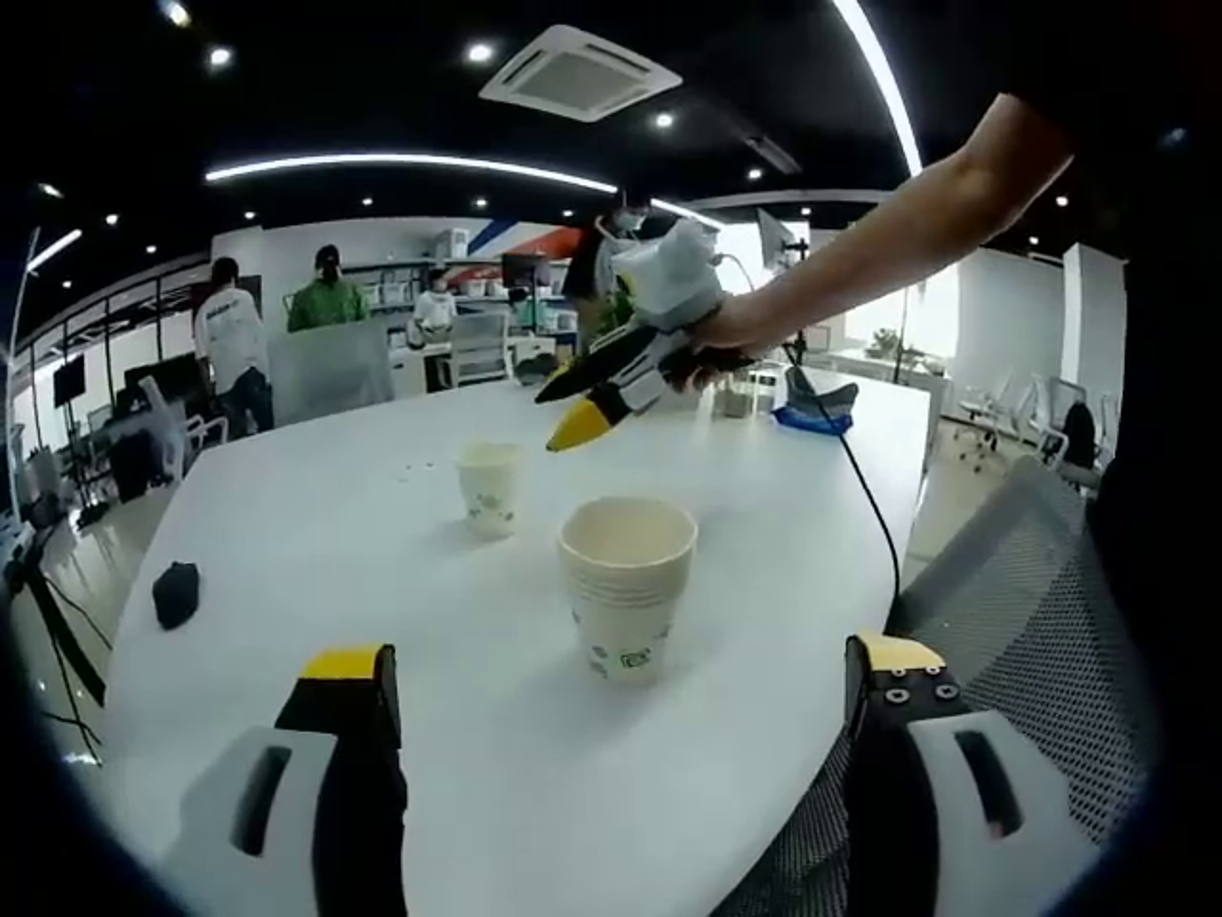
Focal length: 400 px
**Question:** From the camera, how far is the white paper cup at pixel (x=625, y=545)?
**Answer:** 24cm

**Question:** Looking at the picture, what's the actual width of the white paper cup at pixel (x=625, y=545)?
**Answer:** 6cm

